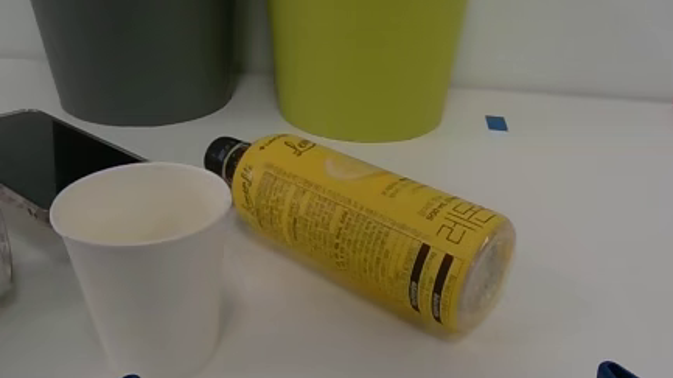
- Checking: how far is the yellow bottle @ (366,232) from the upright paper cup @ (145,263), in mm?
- 115 millimetres.
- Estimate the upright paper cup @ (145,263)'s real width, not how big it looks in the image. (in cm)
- 6.3 centimetres.
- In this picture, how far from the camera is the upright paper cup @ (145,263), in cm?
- 23.4 centimetres.
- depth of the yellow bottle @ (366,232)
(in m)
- 0.312 metres.
